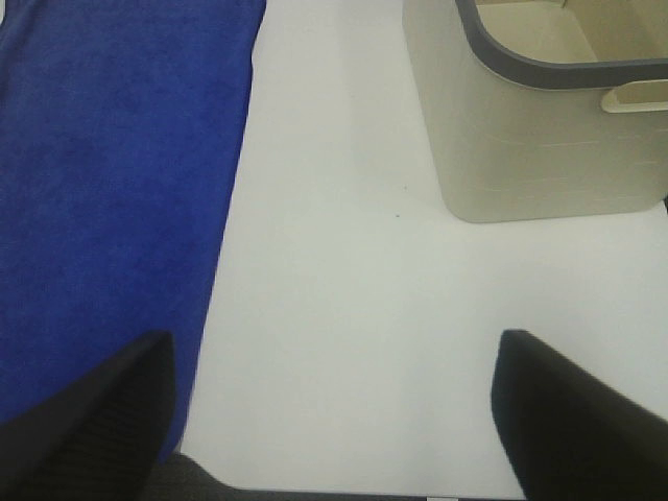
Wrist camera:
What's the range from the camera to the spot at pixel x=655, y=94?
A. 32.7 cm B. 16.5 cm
A
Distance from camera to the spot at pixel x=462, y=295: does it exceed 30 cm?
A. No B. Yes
B
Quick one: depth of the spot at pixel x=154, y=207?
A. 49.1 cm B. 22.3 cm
A
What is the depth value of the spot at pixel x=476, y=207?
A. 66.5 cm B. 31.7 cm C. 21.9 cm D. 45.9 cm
D
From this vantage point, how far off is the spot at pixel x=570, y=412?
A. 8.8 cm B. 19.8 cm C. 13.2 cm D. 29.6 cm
A
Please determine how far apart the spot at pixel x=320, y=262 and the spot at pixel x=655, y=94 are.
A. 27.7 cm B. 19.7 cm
A
